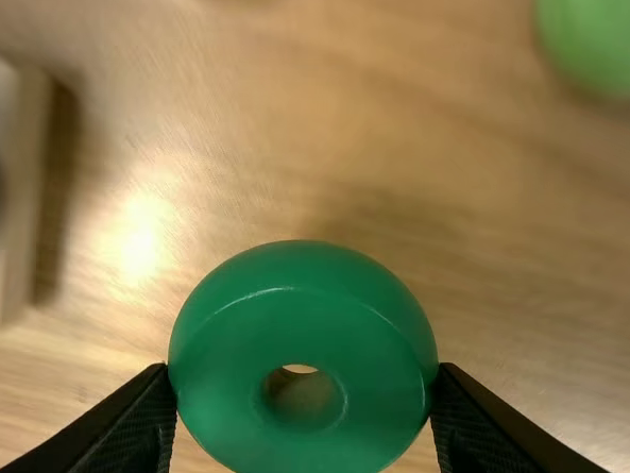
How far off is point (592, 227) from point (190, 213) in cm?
12.7

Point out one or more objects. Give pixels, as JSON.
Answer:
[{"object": "dark green ring", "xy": [303, 450]}, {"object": "light green ring", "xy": [601, 37]}]

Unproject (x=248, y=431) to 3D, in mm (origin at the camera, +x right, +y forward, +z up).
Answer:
(-15, 89, -42)

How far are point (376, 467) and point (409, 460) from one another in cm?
7.4

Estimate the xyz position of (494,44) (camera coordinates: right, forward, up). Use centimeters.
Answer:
(5.1, 11.9, 5.5)

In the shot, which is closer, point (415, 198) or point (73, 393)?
point (415, 198)

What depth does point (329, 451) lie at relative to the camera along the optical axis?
3.55 inches

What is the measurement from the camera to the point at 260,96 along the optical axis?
0.125 metres

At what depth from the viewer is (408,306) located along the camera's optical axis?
8.8 centimetres

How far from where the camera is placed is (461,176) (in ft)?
0.420

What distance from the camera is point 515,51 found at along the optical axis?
119 mm

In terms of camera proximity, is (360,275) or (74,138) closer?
(360,275)

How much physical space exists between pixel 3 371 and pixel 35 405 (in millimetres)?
18

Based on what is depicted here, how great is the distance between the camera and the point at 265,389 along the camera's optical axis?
3.60 inches

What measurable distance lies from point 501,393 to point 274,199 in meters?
0.104

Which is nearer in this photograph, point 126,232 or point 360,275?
point 360,275

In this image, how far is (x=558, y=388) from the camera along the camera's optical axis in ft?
0.471

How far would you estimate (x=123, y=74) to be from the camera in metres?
0.126
